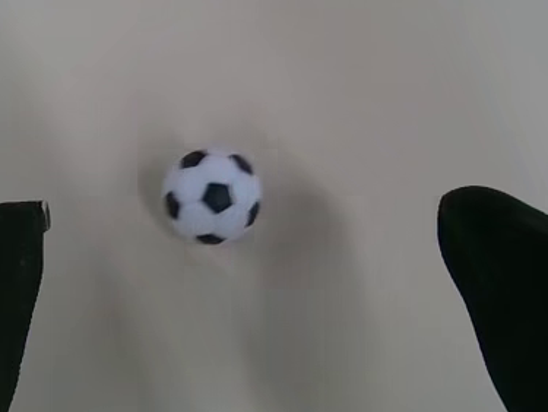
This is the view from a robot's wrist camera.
Depth reading at the spot at pixel (211,392)?
Answer: It's roughly 0.120 metres from the lens.
Is a ball visible?
Answer: yes
